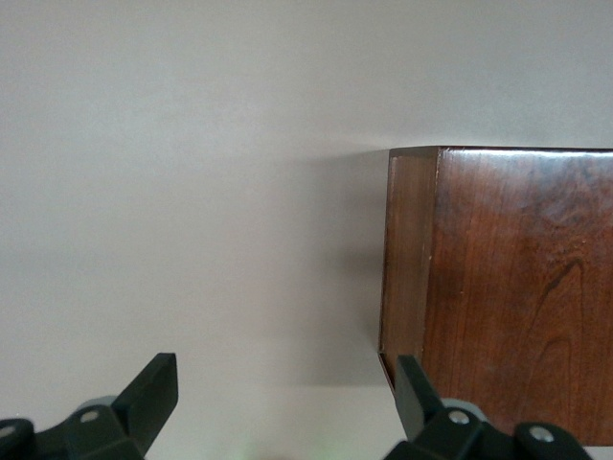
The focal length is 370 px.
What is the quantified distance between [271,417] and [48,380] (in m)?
0.395

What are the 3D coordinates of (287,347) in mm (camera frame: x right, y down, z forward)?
(-37, 194, 636)

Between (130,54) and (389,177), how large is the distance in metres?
0.425

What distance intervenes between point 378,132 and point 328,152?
8.3cm

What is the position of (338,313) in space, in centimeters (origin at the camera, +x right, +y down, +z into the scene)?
(4.9, 13.4, 62.5)

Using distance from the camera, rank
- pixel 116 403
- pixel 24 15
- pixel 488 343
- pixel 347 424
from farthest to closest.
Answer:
1. pixel 347 424
2. pixel 24 15
3. pixel 488 343
4. pixel 116 403

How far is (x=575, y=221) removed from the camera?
1.253 ft

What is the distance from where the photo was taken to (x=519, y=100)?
1.836 ft

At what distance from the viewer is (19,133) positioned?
0.560 meters

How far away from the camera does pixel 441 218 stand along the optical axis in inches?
14.92

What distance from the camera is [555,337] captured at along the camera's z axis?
16.07 inches

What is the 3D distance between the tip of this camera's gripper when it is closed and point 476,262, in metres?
0.293

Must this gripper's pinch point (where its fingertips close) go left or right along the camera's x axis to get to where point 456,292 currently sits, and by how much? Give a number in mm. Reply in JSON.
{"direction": "right", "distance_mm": 167}

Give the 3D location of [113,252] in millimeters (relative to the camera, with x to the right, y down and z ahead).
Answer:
(-318, 30, 599)

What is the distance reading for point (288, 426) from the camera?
66.8cm

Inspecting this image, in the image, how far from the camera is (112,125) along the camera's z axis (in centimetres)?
55.9

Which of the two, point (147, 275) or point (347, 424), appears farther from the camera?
point (347, 424)

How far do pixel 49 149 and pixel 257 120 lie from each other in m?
0.324

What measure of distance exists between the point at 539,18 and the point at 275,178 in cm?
45.3

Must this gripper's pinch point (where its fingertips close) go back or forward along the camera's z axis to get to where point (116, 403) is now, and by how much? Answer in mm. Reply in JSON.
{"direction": "back", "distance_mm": 47}

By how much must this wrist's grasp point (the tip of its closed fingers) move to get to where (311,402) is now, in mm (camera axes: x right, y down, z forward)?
(14, 236, 494)

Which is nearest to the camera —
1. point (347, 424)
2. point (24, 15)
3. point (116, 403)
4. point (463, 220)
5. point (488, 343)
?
point (116, 403)

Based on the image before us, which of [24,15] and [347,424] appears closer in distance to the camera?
[24,15]

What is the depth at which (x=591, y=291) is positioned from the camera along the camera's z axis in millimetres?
398

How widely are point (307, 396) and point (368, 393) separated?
0.107 metres

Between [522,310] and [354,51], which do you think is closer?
[522,310]

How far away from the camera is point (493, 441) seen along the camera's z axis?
0.102 meters
